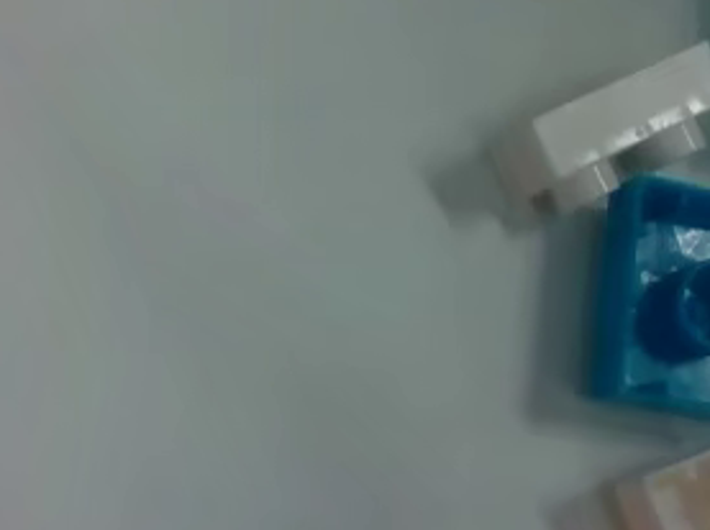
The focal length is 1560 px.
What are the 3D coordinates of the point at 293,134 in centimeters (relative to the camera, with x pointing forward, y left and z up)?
(21.6, 0.9, 1.8)

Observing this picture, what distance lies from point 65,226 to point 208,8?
0.037 m

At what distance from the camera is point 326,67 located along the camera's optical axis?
0.219 metres

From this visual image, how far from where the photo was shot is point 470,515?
0.702 feet

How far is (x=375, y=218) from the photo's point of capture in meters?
0.218

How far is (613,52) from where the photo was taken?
235 millimetres

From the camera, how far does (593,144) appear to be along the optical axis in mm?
216

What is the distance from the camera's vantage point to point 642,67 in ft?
0.772

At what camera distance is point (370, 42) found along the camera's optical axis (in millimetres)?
222

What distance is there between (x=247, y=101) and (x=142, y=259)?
1.07 inches

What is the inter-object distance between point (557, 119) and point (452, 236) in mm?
22

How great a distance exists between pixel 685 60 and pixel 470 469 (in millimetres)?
65

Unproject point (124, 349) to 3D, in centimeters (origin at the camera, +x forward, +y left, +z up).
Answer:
(20.3, 3.0, -1.1)

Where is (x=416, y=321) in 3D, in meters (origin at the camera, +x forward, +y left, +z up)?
(0.217, -0.009, -0.008)

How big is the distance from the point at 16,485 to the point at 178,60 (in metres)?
0.061

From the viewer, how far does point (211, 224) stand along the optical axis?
0.688 feet

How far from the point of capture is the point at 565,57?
23.2cm

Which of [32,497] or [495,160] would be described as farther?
[495,160]
